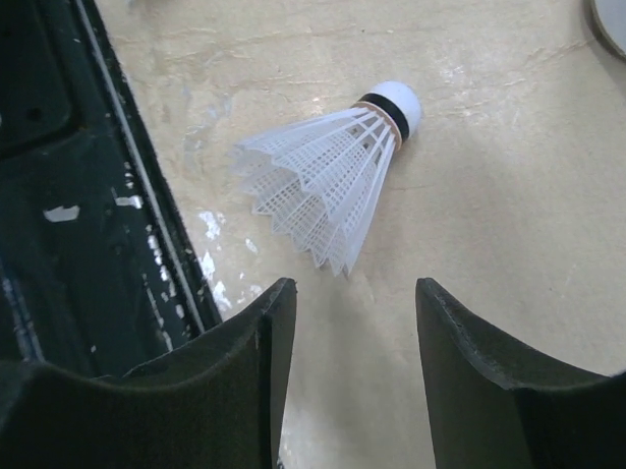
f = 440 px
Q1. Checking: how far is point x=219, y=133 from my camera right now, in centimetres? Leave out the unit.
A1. 20.6

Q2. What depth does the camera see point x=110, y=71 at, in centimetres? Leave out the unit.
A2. 21.3

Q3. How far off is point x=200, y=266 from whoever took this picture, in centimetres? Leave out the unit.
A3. 19.8

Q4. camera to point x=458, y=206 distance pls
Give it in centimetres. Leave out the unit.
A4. 19.3

